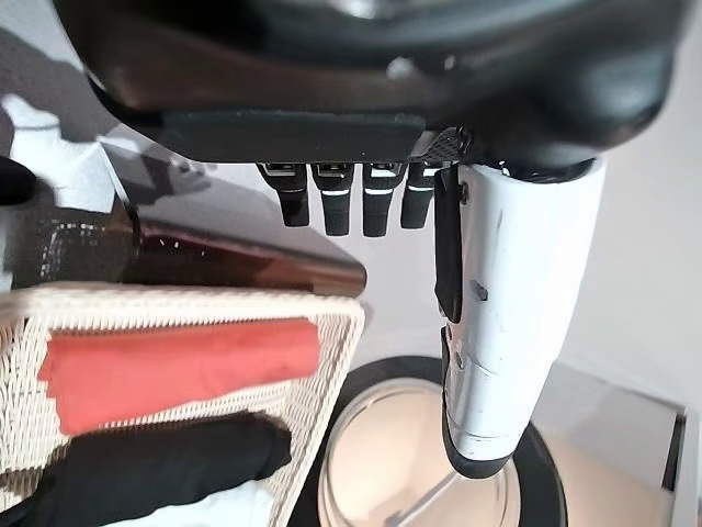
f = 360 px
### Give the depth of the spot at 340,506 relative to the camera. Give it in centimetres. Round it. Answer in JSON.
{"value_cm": 52}

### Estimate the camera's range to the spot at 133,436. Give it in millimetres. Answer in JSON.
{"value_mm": 317}

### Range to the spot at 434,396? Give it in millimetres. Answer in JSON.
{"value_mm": 560}

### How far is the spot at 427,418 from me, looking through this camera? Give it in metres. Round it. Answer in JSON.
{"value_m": 0.55}

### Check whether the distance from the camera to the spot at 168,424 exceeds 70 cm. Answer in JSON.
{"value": false}

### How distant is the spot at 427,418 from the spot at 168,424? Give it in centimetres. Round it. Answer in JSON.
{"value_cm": 37}

